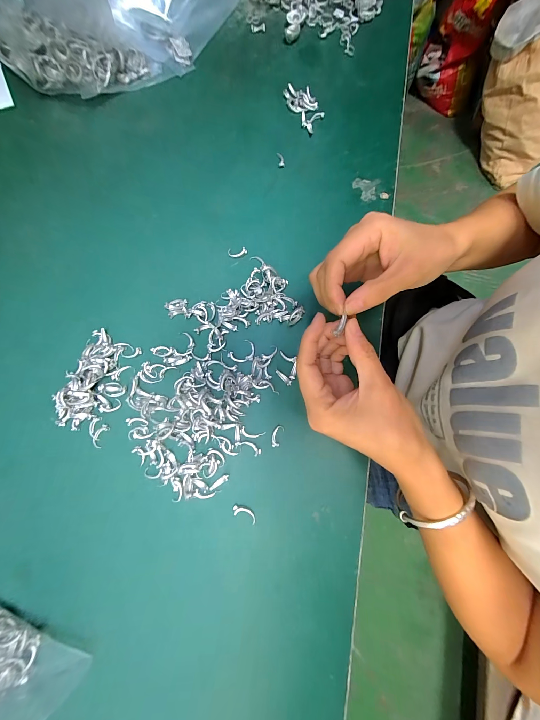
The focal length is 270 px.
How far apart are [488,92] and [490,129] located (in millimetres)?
138

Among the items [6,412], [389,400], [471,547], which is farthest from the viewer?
[6,412]

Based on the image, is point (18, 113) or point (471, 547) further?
point (18, 113)

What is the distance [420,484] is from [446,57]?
172.5 cm

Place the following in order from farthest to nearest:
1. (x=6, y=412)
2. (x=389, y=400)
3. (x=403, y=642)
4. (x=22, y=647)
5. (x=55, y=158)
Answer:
(x=403, y=642)
(x=55, y=158)
(x=6, y=412)
(x=22, y=647)
(x=389, y=400)

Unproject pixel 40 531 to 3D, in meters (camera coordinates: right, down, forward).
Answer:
(-0.220, 0.165, 0.282)

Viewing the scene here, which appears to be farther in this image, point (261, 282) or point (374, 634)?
point (374, 634)

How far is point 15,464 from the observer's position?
29.4 centimetres

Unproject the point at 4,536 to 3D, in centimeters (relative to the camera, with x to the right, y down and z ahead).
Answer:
(-25.1, 16.8, 28.0)

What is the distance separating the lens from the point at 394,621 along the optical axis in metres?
0.918

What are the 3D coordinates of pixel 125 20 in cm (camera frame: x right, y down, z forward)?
(-19.1, -45.5, 35.8)

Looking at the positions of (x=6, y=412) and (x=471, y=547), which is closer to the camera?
(x=471, y=547)

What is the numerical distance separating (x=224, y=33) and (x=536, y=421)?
576mm

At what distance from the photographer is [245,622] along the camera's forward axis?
0.265m

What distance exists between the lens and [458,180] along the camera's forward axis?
1151mm

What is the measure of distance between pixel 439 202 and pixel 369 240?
4.293 feet

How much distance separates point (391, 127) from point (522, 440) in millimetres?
389

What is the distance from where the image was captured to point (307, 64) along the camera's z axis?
1.128 feet

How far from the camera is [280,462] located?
0.277 m

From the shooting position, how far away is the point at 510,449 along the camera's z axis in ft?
0.551

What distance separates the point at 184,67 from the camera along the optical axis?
0.356 m

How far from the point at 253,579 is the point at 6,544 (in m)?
0.237

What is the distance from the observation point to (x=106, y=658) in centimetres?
25.1
